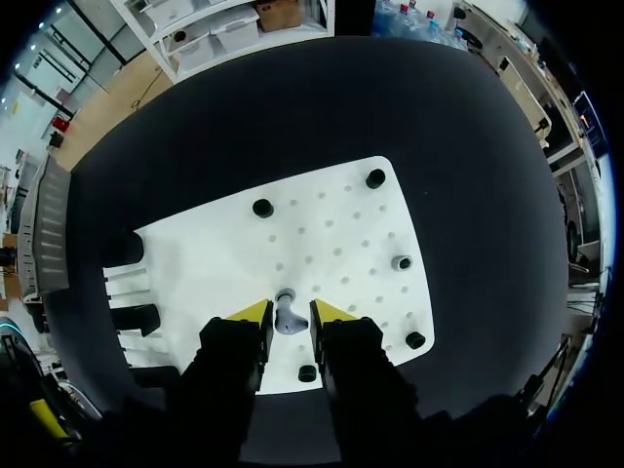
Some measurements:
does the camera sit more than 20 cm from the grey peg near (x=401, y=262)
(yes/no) No
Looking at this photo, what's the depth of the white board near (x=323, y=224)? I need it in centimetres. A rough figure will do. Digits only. 14
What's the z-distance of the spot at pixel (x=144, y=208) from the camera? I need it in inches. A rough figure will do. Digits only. 6
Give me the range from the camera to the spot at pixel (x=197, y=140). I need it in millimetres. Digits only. 164
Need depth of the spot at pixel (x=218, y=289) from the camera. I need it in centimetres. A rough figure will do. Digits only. 14
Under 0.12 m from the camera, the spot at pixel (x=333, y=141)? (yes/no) No
